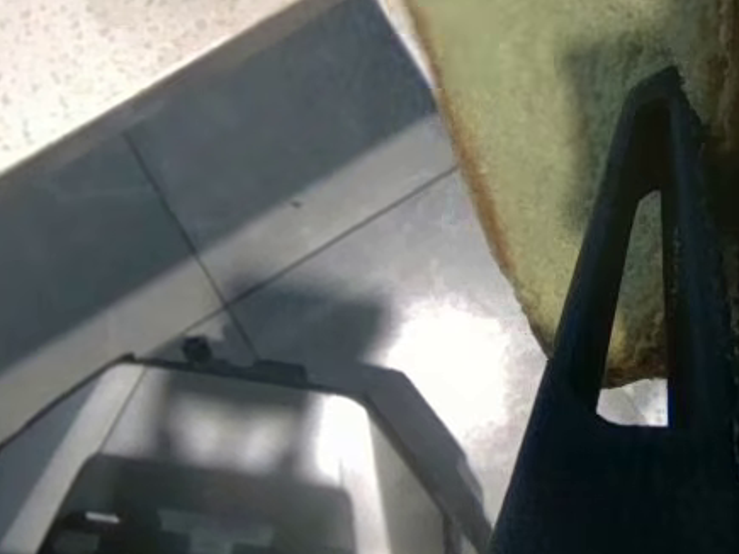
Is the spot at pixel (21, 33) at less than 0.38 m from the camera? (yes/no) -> no
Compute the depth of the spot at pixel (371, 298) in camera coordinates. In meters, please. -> about 1.37 m
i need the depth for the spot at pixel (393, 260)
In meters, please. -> about 1.36 m
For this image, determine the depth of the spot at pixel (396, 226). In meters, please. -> about 1.37 m
